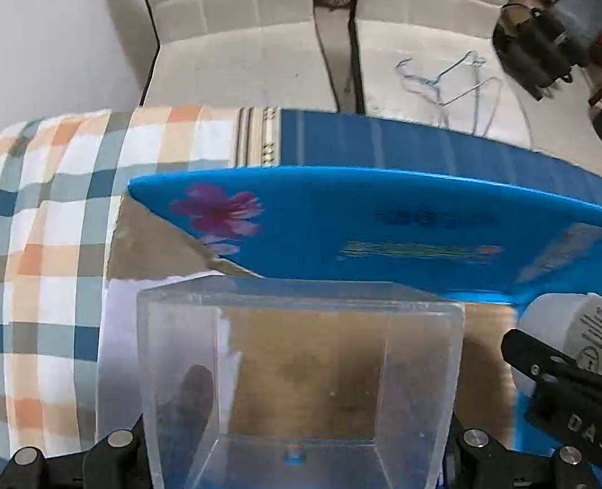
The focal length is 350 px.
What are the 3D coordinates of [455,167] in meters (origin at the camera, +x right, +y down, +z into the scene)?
(0.131, -0.068, 0.270)

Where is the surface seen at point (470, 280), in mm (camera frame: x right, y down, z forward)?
(120, 24, 224)

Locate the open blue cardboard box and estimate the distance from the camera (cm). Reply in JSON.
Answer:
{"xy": [405, 232], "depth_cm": 18.1}

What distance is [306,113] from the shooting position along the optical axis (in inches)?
11.42

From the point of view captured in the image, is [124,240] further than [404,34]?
No

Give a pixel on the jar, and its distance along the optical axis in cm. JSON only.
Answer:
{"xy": [570, 339], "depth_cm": 12.7}

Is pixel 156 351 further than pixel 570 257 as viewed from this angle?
No

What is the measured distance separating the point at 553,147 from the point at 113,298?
157.0cm

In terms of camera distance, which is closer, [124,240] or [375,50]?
[124,240]

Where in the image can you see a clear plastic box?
(293, 403)

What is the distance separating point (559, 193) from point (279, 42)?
0.688m

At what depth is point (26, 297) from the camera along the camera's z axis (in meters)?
0.243

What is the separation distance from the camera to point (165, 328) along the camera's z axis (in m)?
0.078

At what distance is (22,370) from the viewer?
223 mm

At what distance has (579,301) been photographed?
131 mm

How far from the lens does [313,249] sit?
200mm

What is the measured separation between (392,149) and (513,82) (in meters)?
1.450

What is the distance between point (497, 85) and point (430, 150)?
0.624 m

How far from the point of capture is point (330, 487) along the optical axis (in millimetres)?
90

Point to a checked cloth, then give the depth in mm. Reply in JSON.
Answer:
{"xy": [10, 232], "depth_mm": 260}

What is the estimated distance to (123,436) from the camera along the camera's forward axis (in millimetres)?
72
